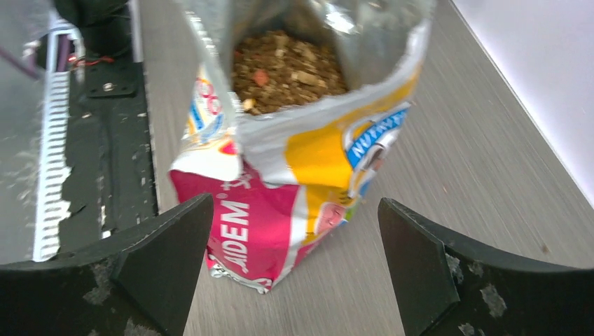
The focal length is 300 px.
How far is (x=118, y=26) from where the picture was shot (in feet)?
1.450

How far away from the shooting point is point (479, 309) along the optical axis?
2.66 inches

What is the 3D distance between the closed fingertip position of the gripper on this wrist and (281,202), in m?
0.068

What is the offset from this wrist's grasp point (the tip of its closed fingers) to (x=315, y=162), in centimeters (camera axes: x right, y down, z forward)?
(1.4, -2.1, 4.8)

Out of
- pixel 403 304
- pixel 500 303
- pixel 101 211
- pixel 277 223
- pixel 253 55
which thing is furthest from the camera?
pixel 101 211

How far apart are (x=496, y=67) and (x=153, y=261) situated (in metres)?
0.805

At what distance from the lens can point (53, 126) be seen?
405 millimetres

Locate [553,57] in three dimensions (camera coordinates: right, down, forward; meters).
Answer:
(0.492, -0.215, 0.580)

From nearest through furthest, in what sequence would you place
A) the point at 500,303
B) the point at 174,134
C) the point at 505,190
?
the point at 500,303 → the point at 174,134 → the point at 505,190

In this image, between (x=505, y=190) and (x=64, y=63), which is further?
(x=505, y=190)

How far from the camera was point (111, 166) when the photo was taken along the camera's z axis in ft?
1.304

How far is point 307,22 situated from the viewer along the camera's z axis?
0.306 m

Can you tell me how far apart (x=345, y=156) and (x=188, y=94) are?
1.152 feet

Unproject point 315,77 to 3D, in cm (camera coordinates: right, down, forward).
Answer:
(1.8, -9.7, 32.2)

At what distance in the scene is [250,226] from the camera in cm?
23.1

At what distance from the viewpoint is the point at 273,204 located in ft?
0.712

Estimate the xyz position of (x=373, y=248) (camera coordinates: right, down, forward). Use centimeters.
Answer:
(10.3, 11.1, 42.0)

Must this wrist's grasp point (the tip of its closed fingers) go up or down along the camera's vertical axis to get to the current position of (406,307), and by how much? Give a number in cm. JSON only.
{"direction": "down", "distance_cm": 3.5}

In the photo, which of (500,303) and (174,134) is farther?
(174,134)

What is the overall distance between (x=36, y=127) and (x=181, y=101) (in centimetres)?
18.9

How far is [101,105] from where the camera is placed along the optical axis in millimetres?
432

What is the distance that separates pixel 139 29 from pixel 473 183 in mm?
624

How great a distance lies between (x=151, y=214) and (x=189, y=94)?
19.8cm

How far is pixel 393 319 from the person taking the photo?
0.383 meters

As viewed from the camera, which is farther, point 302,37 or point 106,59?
point 106,59

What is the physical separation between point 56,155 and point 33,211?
7.5 centimetres

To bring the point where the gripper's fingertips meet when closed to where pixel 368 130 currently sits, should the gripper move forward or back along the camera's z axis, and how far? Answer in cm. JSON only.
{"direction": "forward", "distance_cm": 6.2}
